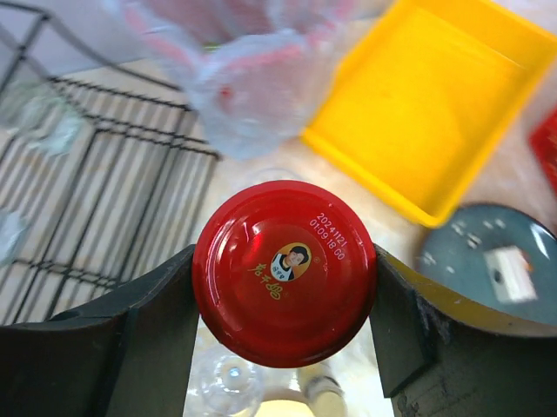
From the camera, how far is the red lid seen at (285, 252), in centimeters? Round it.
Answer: 12cm.
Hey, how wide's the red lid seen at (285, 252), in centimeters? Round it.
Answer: 6cm.
